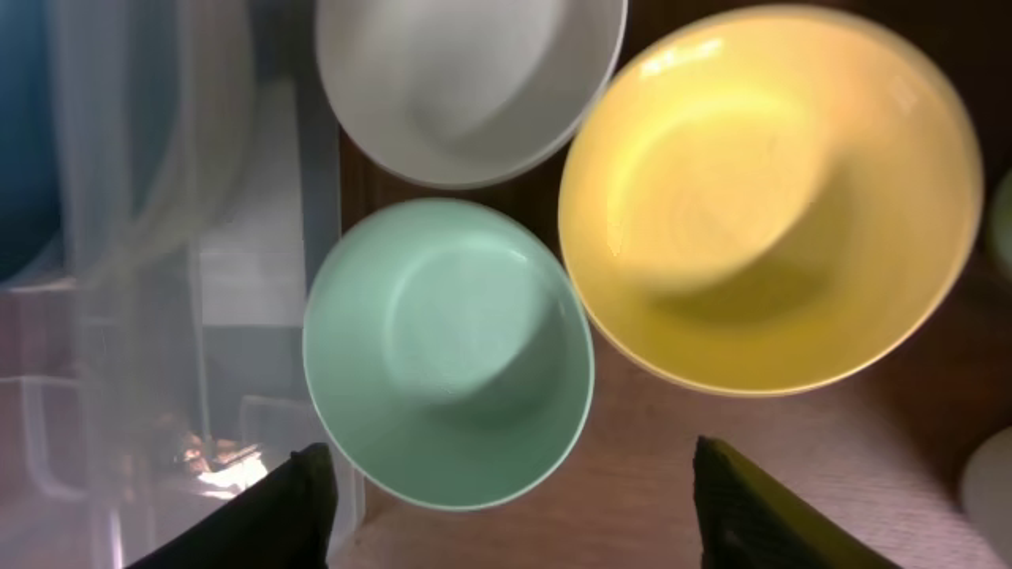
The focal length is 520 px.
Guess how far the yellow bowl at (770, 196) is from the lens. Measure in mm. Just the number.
201
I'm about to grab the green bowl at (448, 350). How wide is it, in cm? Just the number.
12.0
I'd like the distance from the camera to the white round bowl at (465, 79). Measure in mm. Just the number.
234
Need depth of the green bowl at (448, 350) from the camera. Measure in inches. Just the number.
9.6
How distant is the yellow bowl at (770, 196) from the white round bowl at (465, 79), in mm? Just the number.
140
